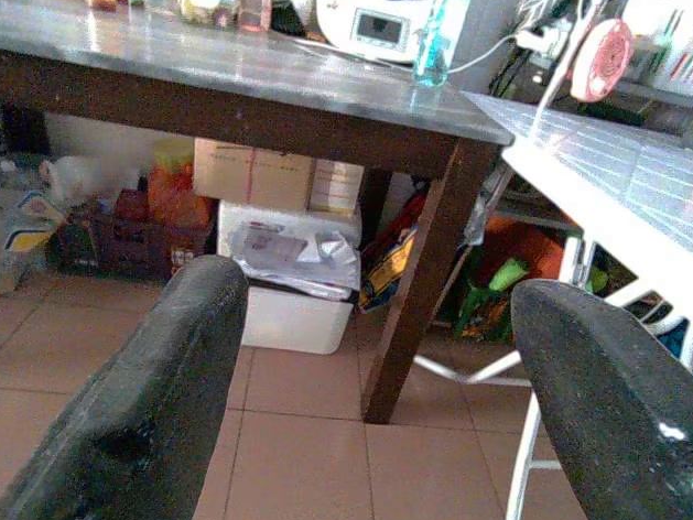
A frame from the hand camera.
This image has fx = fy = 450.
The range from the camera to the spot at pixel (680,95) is 96.4 centimetres.
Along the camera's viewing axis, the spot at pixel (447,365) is 123.8 centimetres out.
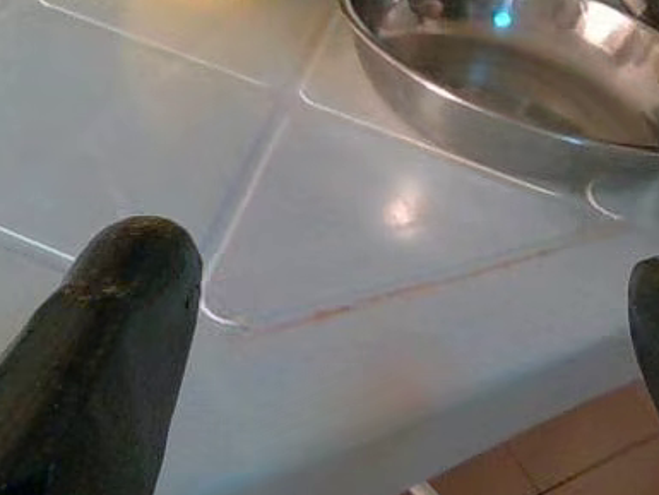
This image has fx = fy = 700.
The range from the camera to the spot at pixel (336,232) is 19.0 centimetres.
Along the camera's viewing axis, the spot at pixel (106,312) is 7.3 centimetres out.
